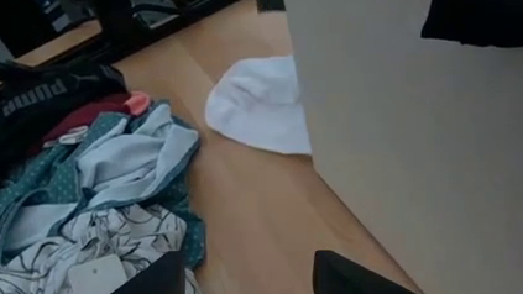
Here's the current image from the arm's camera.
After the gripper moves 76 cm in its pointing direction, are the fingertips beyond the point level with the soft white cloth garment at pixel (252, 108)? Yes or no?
Yes.
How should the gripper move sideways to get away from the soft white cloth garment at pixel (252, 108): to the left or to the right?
Left.
